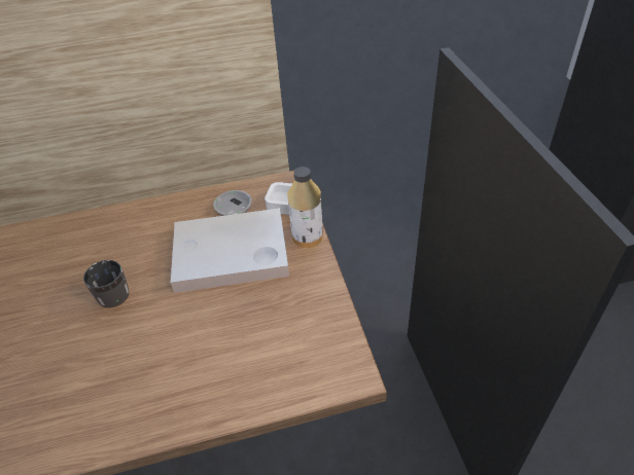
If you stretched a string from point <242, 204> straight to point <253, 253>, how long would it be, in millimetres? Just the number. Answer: 181
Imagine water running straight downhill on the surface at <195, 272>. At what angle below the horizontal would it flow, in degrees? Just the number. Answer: 1
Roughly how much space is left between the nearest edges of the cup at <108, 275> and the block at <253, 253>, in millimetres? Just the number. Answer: 79
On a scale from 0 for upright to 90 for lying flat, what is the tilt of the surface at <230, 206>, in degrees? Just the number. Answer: 90
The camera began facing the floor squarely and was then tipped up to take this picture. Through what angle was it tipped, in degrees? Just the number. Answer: 45
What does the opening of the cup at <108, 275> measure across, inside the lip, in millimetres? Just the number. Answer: 61
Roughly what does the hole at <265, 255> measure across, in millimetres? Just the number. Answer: 47
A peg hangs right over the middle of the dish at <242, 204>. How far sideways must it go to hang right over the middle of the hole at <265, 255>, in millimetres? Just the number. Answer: 191
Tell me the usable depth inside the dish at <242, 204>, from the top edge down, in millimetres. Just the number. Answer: 14
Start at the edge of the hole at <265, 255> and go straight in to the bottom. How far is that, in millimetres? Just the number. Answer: 13
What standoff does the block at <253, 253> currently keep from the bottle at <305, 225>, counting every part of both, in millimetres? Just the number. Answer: 16
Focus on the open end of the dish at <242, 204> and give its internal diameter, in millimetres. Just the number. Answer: 72
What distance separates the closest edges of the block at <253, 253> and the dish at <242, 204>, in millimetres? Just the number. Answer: 14
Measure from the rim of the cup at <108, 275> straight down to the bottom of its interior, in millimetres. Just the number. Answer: 55
